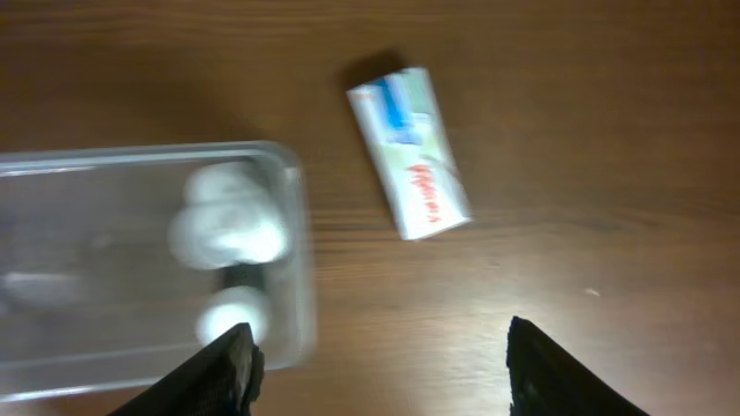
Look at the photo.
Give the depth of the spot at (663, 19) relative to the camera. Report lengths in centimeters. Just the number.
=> 30.9
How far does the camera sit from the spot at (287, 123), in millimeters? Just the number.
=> 292
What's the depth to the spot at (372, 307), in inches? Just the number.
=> 12.9
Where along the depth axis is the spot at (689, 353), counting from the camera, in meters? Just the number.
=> 0.372
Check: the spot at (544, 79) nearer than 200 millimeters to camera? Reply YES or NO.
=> NO
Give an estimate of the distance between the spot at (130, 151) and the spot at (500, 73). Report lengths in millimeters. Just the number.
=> 296
